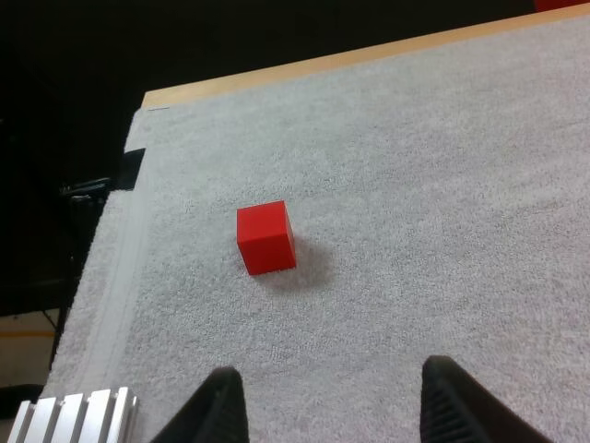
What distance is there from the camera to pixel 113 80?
1005 mm

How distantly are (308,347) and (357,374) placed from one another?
0.041 meters

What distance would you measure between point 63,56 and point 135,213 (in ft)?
1.930

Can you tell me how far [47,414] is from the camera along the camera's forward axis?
0.372m

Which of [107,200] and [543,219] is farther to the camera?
[107,200]

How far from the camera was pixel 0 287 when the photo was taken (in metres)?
1.447

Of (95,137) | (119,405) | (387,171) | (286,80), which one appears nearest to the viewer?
(119,405)

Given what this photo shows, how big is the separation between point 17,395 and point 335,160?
1.128 metres

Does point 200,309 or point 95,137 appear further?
point 95,137

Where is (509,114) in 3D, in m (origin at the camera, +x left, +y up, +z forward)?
(-0.191, 0.110, 0.532)

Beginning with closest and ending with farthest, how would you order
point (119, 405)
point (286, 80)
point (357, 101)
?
point (119, 405)
point (357, 101)
point (286, 80)

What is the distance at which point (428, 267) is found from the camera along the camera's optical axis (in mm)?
418

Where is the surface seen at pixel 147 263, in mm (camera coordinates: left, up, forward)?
(135, -27, 480)

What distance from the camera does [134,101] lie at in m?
1.028

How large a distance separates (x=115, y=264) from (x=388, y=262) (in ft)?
0.768

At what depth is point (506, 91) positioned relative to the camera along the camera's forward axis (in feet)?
1.836

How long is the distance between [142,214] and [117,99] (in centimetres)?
57.4

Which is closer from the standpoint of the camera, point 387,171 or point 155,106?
point 387,171

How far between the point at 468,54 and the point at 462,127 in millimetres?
138

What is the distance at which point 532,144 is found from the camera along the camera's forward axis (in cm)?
49.4

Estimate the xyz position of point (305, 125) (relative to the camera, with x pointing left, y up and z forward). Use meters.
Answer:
(0.001, 0.112, 0.591)

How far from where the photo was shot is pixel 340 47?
0.968m

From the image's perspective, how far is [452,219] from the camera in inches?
17.68
